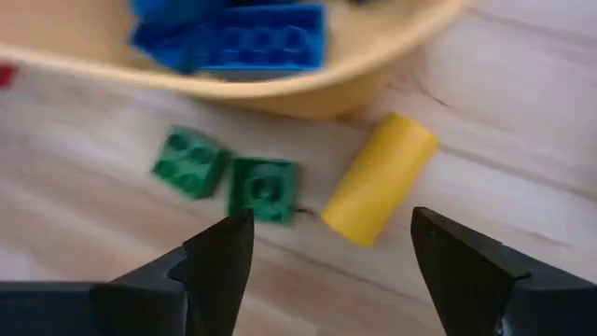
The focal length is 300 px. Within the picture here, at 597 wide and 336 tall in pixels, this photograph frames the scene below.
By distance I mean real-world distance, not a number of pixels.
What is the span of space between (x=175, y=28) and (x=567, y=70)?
19.6 cm

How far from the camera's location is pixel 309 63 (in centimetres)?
14.4

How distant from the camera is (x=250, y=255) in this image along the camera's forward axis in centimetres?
10.0

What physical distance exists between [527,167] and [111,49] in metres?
0.221

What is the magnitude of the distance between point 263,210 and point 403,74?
0.345 feet

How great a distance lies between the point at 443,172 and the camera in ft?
0.518

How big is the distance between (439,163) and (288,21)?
0.105m

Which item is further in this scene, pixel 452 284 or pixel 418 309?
pixel 418 309

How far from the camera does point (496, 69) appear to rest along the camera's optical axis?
0.153 metres

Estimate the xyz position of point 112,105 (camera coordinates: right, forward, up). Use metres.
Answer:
(-0.126, 0.199, 0.044)

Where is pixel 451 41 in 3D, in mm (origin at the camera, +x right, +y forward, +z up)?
(78, 158, 68)

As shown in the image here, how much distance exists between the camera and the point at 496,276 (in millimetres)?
64

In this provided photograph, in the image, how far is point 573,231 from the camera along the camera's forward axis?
0.146 m

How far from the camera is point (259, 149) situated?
178 millimetres

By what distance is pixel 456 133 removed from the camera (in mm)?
157

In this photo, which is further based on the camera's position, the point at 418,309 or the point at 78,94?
the point at 78,94

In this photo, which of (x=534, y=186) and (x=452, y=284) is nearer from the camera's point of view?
(x=452, y=284)
